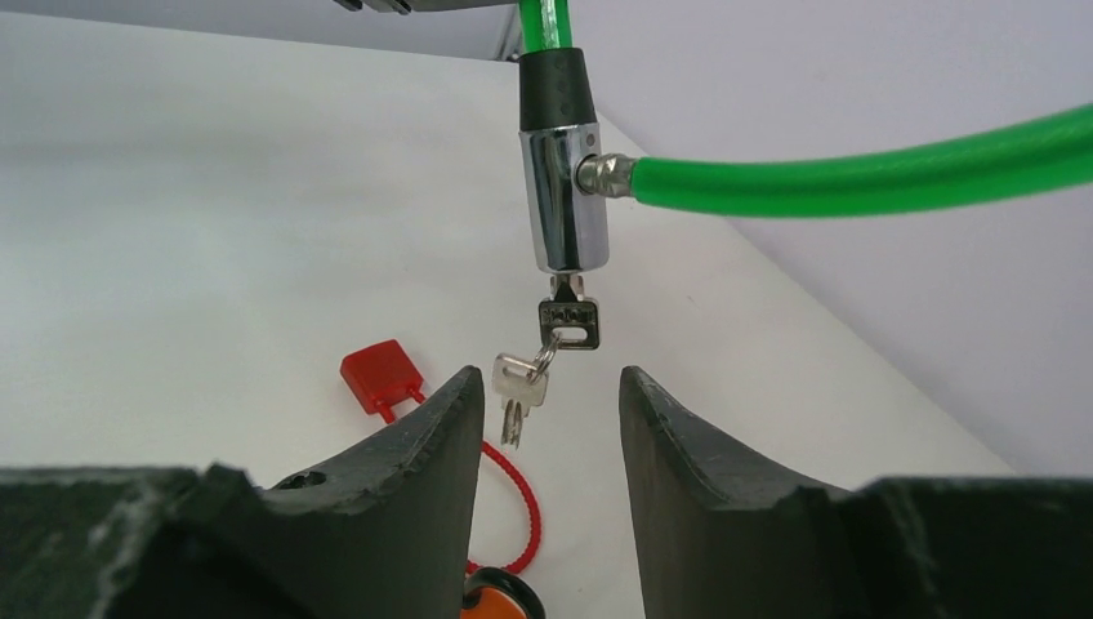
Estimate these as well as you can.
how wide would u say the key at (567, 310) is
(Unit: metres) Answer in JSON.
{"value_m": 0.017}
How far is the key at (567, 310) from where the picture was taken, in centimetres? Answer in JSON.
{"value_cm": 15.9}
